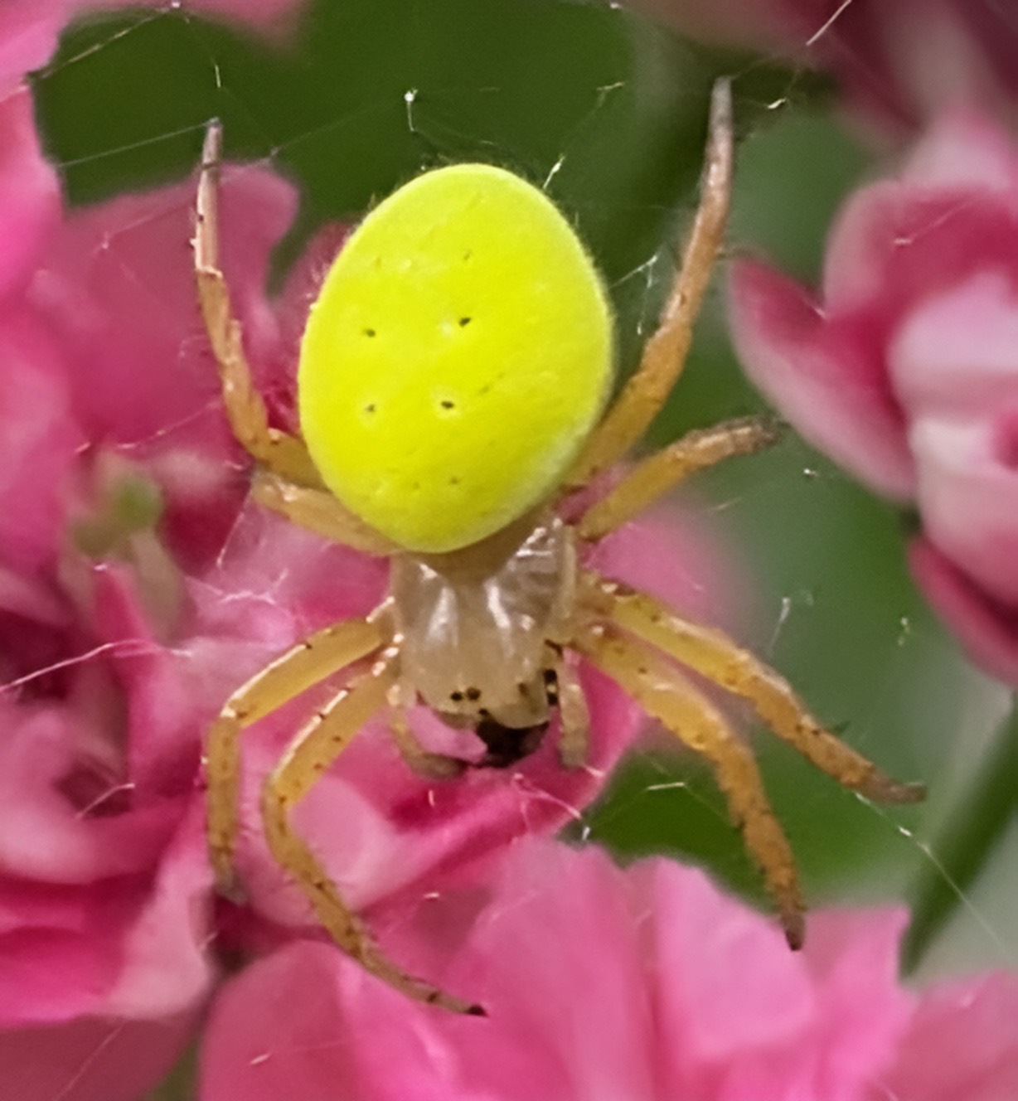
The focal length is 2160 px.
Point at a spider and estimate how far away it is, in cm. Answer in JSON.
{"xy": [484, 516], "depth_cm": 3.1}
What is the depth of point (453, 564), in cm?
3.3
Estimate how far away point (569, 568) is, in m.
0.034
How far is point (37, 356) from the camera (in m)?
0.036
